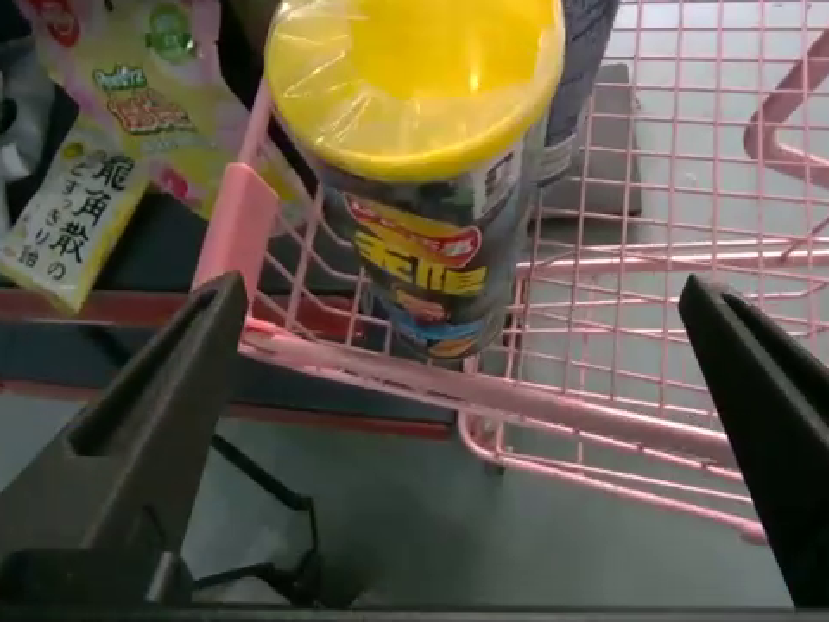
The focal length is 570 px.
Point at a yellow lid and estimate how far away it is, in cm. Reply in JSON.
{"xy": [413, 80], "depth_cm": 12.3}
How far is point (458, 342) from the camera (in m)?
0.267
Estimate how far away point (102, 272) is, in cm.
52.8
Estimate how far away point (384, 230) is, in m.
0.168
